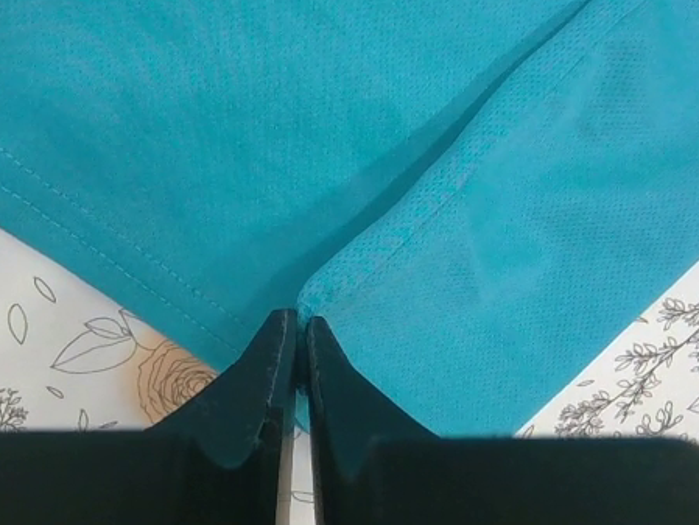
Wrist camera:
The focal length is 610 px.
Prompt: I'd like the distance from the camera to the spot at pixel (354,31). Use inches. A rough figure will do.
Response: 6 in

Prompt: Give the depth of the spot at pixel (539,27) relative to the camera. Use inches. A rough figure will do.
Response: 7 in

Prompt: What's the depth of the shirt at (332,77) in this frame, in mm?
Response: 163 mm

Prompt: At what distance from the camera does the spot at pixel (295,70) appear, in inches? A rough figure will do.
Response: 6 in

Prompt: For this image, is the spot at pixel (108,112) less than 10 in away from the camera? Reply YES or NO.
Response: YES

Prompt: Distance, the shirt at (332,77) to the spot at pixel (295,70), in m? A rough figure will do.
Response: 0.01 m

